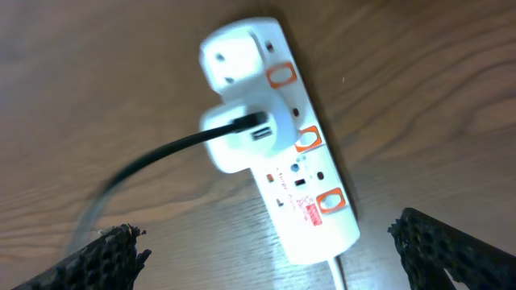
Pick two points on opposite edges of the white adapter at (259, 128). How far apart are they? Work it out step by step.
True span ≈ 20.8 cm
Endpoints: (220, 28), (313, 263)
Span in pixels = sqrt((313 - 220)^2 + (263 - 28)^2) = 253 px
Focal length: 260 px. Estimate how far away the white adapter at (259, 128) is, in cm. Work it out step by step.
Depth = focal length * true span / span in pixels = 260 * 20.8 / 253 = 21.4 cm
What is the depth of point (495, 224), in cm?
20.2
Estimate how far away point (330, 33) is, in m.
0.21
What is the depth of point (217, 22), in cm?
23.0
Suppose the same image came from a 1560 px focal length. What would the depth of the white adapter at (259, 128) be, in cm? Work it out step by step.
Depth = focal length * true span / span in pixels = 1560 * 20.8 / 253 = 128.3 cm
